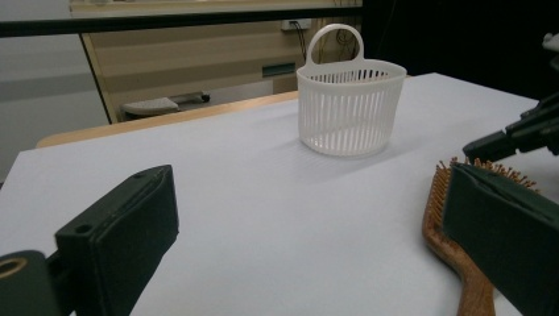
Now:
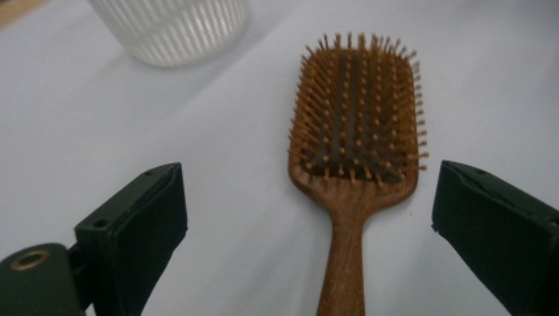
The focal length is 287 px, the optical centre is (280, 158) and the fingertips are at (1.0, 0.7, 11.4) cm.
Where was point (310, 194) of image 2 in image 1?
[438, 251]
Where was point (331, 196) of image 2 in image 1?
[461, 254]
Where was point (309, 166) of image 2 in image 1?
[439, 230]
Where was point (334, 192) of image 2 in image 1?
[462, 251]
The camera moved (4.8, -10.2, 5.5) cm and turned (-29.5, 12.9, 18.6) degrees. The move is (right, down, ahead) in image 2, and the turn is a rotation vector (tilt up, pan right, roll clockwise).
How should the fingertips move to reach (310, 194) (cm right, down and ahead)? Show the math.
In image 1: (438, 251)
Lens distortion: small
Without the rotation = (438, 251) rotated by (29.5, -12.9, -18.6) degrees = (359, 59)
Shift in y = 59 − 194 = -135 px
Pixels from centre = 59 − 158 = -99 px
Depth = (focal length × move down − pixels from centre × move ahead) ÷ shift = (287 × (-10.2) − (-99) × 5.5) ÷ (-135) = (-2927.4 − (-544.5)) ÷ (-135) = -2382.9 ÷ (-135) = 17.7 cm
Right of the camera = (x − centre x) × depth ÷ focal length = (310 − 280) × 17.7 ÷ 287 = 1.9 cm
Down from the camera = (y − centre y) × depth ÷ focal length = (194 − 158) × 17.7 ÷ 287 = 2.2 cm
Offset = (right, down, depth) − fingertips = (1.9, 2.2, 17.7) − (1.0, 0.7, 11.4) = (0.9, 1.5, 6.3) cm
Is that point where the fingertips would close? no
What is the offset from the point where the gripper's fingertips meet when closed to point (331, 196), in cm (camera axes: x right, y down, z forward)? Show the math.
In image 1: (461, 254)
Lens distortion: small
Without the rotation = (461, 254) rotated by (29.5, -12.9, -18.6) degrees = (378, 55)
Shift in y = 55 − 196 = -141 px
Pixels from centre = 55 − 158 = -103 px
Depth = (focal length × move down − pixels from centre × move ahead) ÷ shift = (287 × (-10.2) − (-103) × 5.5) ÷ (-141) = (-2927.4 − (-566.5)) ÷ (-141) = -2360.9 ÷ (-141) = 16.7 cm
Right of the camera = (x − centre x) × depth ÷ focal length = (331 − 280) × 16.7 ÷ 287 = 3.0 cm
Down from the camera = (y − centre y) × depth ÷ focal length = (196 − 158) × 16.7 ÷ 287 = 2.2 cm
Offset = (right, down, depth) − fingertips = (3.0, 2.2, 16.7) − (1.0, 0.7, 11.4) = (2.0, 1.5, 5.3) cm
Is that point where the fingertips would close? no
